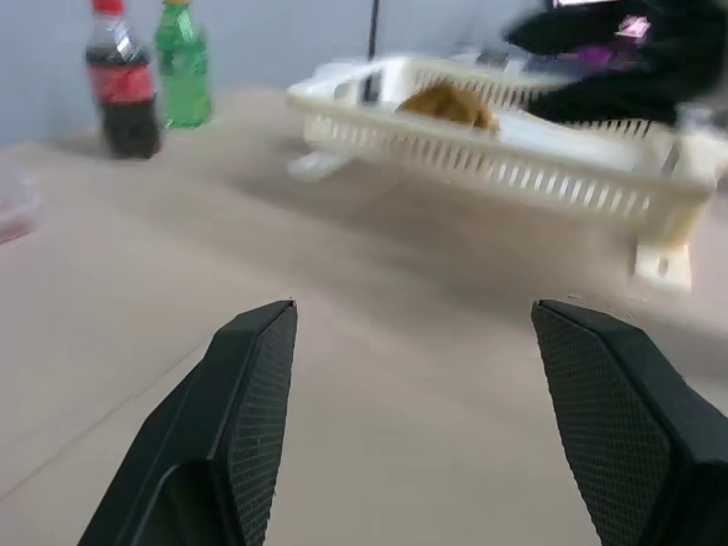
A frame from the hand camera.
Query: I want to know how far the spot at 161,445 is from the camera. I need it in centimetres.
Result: 6.0
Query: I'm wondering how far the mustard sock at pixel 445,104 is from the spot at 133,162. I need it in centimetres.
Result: 34.3
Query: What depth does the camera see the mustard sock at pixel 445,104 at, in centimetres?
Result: 42.8
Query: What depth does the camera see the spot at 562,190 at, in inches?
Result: 14.6
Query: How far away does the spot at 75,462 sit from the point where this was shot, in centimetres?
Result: 24.1
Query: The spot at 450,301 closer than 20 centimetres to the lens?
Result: No
